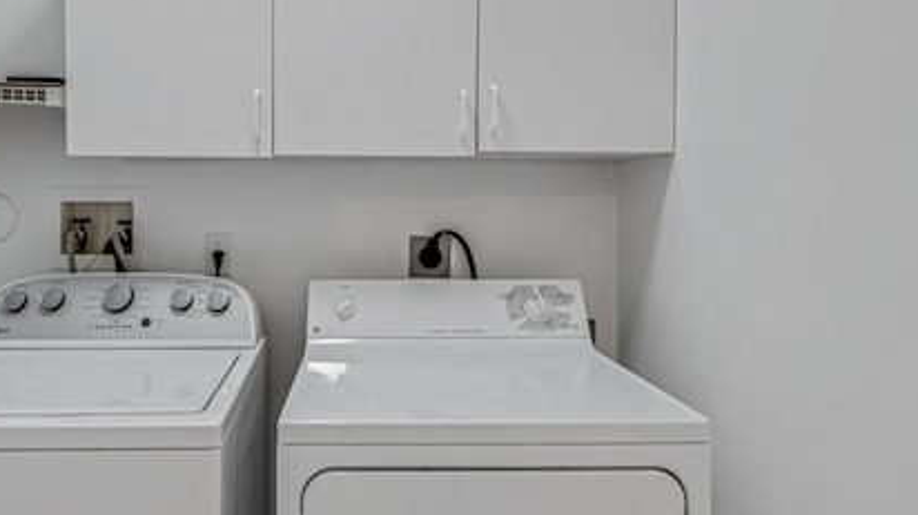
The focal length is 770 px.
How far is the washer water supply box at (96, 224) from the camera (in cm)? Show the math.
Opposite edges: (59, 228), (133, 228)
Physical size: about 21.5 cm
Size in pixels = 133 - 59 = 74 px
Depth = focal length * physical size / size in pixels = 770 * 21.5 / 74 = 223.7 cm
